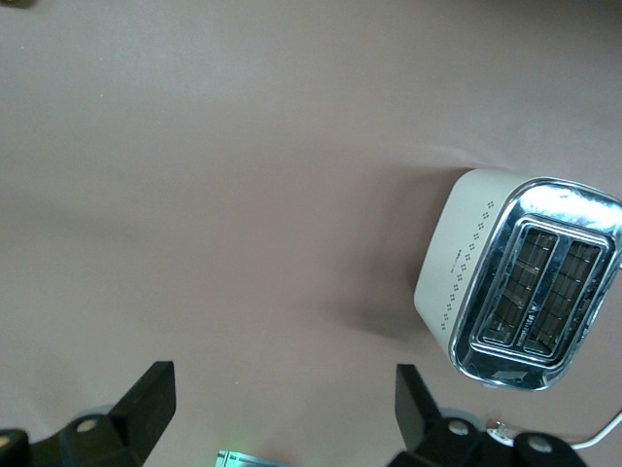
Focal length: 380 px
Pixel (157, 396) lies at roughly 13.5 cm from the camera.
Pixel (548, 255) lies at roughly 41.0 cm from the camera.
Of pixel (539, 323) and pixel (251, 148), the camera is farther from pixel (251, 148).
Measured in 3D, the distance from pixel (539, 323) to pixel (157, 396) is 45.4 cm.
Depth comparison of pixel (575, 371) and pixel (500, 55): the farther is pixel (575, 371).
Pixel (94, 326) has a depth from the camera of 61.2 cm.
